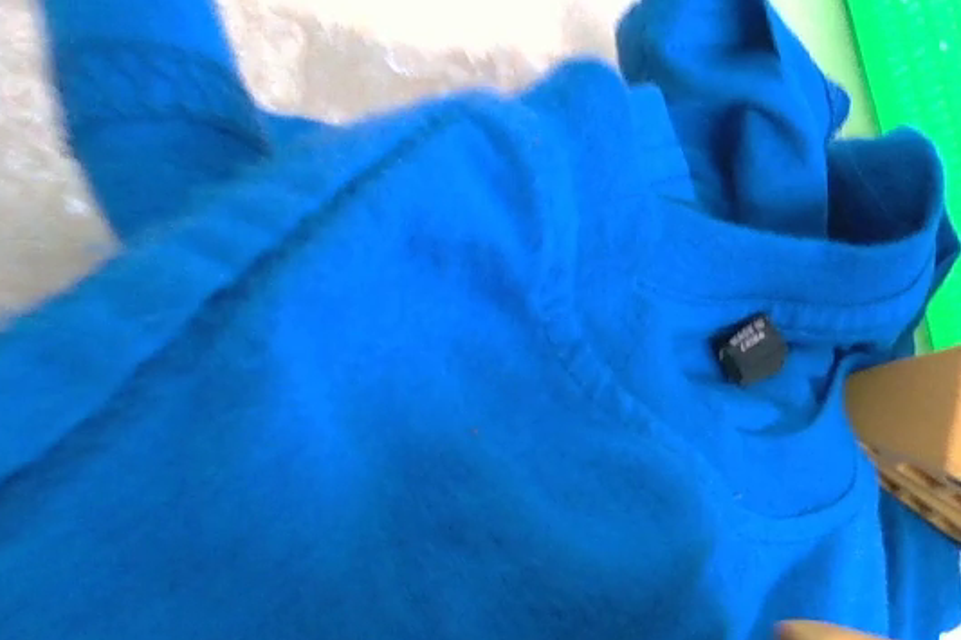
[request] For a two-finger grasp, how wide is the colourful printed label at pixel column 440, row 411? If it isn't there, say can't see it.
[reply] can't see it
[request] Grasp planning: width of the small black label at pixel column 747, row 348? If it isn't there, say can't see it.
[reply] roughly 1.5 cm
